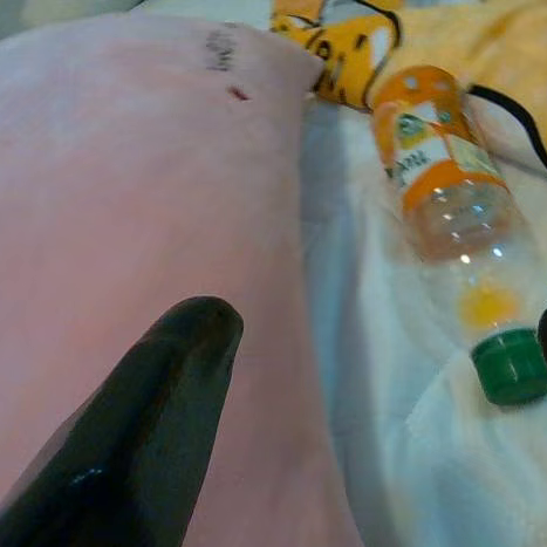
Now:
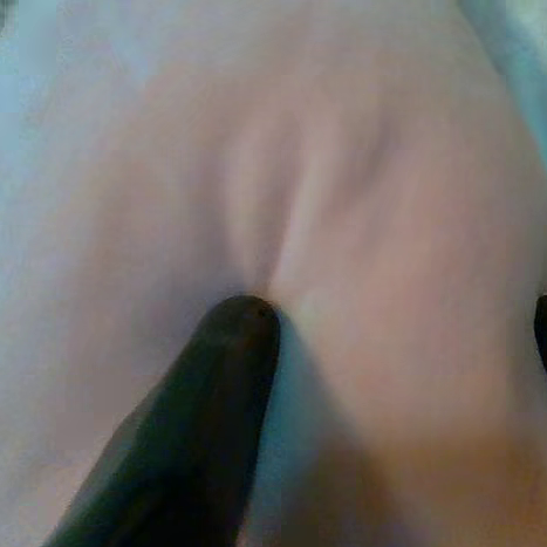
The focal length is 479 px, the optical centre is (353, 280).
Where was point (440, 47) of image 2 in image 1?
[265, 208]
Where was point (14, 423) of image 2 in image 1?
out of view
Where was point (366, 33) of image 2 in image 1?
[219, 191]
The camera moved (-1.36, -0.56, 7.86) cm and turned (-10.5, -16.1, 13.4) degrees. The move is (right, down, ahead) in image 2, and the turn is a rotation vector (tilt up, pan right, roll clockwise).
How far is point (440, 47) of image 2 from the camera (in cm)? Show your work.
Same point in image 1: (265, 208)
Lens distortion: small
Without the rotation = (265, 208) rotated by (10.5, 16.1, -13.4) degrees = (374, 124)
Shift in y = 124 − 47 = 77 px
Pixels from centre = 124 − 280 = -156 px
Depth = (focal length × move down − pixels from centre × move ahead) ÷ shift = (479 × (-0.56) − (-156) × 7.86) ÷ 77 = (-268.24 − (-1226.16)) ÷ 77 = 957.92 ÷ 77 = 12.4 cm
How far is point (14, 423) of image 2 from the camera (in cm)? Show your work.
Same point in image 1: out of view, so can't triangulate
Depth by eye ≈ 8.6 cm
